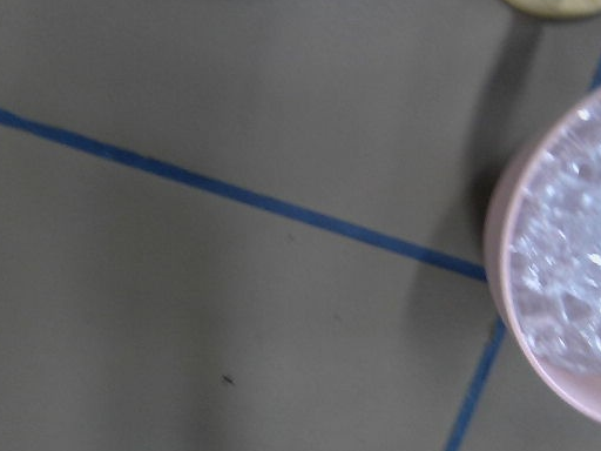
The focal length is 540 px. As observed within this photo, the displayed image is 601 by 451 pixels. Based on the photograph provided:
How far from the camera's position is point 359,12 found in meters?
0.34

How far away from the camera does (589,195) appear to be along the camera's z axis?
303mm

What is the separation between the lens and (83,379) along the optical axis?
363 mm

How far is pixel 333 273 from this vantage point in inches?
14.33

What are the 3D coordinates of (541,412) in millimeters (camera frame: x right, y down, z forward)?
(170, 132, 391)

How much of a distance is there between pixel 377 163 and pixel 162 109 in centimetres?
14.2

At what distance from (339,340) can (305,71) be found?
18.0cm

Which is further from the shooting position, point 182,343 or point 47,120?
point 182,343

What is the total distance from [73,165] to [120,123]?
40 mm

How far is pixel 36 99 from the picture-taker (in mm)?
333

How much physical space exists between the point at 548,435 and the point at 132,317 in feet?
1.00

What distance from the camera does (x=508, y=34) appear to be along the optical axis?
0.35m

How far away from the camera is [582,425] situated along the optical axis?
396 mm

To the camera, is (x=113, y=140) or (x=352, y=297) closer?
(x=113, y=140)

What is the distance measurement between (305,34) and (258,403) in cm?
24.7

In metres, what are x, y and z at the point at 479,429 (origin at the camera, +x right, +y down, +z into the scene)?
(0.126, 0.144, 0.390)

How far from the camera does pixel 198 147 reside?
34.5 cm

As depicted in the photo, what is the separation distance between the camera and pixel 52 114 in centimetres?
33.5

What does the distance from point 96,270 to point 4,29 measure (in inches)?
6.29

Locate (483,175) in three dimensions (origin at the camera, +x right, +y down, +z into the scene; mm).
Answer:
(120, -33, 360)
